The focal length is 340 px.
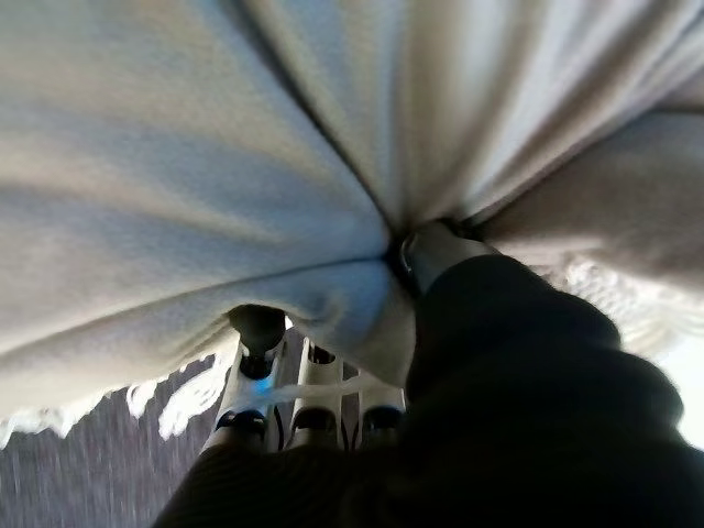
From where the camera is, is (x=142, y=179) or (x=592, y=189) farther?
(x=592, y=189)

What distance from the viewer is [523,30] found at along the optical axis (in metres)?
0.063

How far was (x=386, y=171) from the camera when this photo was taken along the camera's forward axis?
75 millimetres

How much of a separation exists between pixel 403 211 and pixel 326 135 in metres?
0.026

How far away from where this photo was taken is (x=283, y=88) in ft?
0.199

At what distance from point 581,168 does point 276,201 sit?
0.248 ft

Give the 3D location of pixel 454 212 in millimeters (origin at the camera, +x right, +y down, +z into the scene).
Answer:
(26, -14, 86)

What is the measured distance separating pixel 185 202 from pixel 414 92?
4.9cm

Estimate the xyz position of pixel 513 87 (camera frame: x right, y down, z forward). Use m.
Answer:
(0.033, -0.037, 0.069)

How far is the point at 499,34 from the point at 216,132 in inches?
2.17

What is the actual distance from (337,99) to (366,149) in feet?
0.038

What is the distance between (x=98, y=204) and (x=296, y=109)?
1.56 inches

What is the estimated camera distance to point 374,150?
71mm

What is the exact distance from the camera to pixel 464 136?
74mm

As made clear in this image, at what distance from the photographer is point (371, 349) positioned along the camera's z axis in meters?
0.086

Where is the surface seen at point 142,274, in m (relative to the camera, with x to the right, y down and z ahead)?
(-0.041, 0.001, 0.067)

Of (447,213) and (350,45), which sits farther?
(447,213)

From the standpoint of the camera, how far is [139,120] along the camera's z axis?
0.186 feet

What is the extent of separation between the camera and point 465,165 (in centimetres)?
7.8

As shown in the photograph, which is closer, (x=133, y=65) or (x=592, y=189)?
(x=133, y=65)

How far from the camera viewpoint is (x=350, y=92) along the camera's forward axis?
0.208ft
